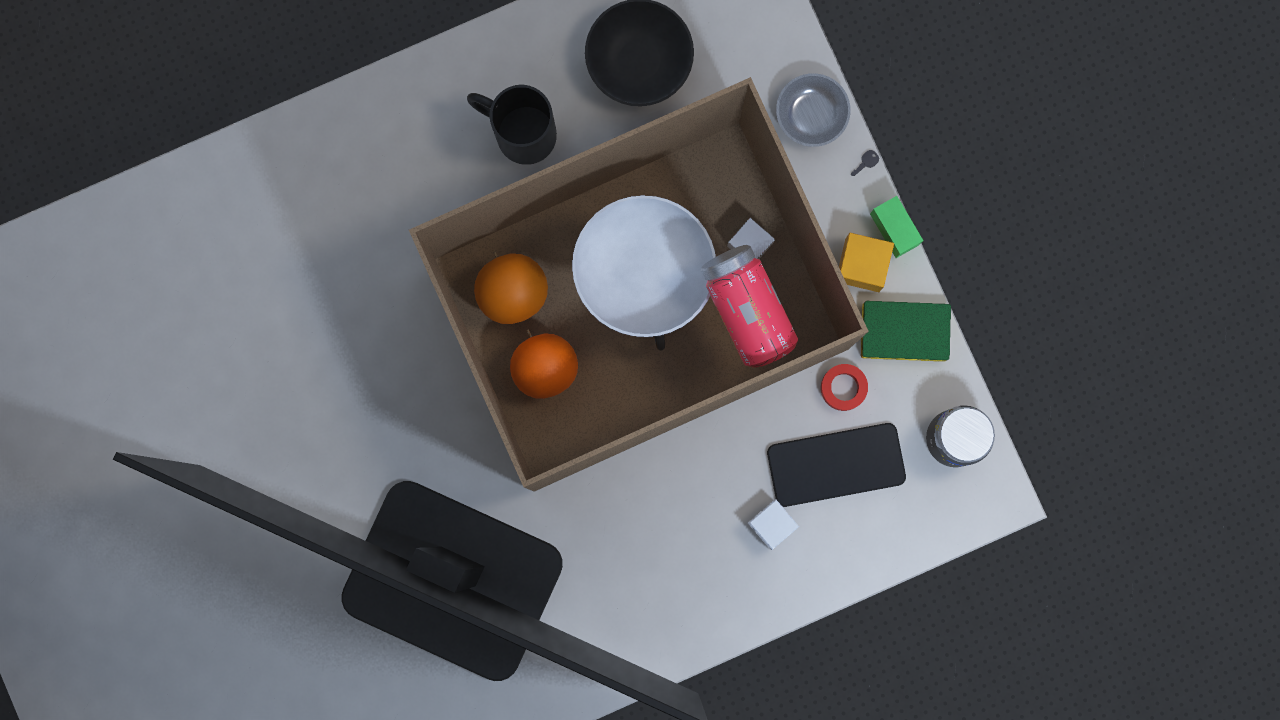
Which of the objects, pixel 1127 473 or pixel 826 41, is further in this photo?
pixel 1127 473

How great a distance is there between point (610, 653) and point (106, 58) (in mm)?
1498

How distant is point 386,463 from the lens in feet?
7.99

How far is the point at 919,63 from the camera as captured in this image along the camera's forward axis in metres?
3.31

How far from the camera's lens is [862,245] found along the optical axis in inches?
94.56

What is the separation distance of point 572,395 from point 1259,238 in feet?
4.48

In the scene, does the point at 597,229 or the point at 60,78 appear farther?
the point at 60,78

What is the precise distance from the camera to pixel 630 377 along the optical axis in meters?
2.44

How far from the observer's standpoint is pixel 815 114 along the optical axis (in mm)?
2464

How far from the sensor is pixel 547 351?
236.7cm

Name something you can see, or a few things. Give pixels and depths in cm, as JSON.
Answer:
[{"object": "bowl", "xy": [813, 110], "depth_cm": 246.4}]

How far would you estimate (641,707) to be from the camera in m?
3.23

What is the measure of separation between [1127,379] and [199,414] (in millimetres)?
1515

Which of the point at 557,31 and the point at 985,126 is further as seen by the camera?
the point at 985,126

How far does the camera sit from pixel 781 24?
247.7 cm

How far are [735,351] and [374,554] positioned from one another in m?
0.51

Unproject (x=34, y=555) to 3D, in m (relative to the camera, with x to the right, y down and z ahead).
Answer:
(-0.699, 0.226, 2.426)

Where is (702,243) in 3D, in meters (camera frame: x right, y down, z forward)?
(0.069, -0.128, 2.313)
